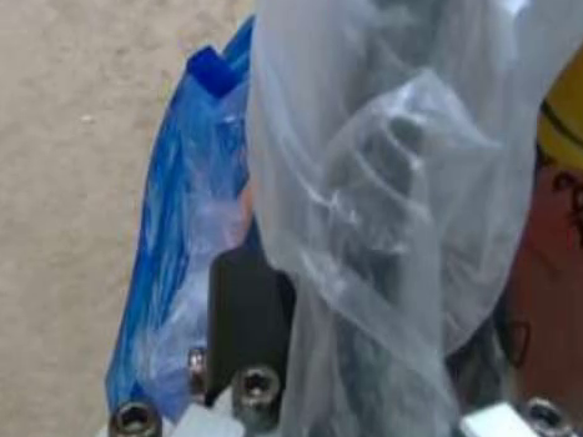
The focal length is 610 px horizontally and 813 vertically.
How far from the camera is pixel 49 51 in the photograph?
1.713 feet

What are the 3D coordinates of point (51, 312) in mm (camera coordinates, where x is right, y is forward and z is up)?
(-187, 459, -55)

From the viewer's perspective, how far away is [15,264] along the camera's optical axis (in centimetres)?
45.9

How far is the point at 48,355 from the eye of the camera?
44.8 centimetres

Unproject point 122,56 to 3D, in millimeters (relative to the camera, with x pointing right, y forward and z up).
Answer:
(-154, 547, 110)

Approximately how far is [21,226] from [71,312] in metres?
0.07

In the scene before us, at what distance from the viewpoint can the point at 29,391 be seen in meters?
0.43

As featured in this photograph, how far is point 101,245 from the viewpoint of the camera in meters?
0.49

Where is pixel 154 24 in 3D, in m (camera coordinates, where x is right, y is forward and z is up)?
(-0.130, 0.570, 0.137)

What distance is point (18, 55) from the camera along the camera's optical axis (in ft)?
1.68

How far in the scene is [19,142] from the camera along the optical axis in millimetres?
488

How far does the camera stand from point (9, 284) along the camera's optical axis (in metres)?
0.45

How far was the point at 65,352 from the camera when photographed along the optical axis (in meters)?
0.45
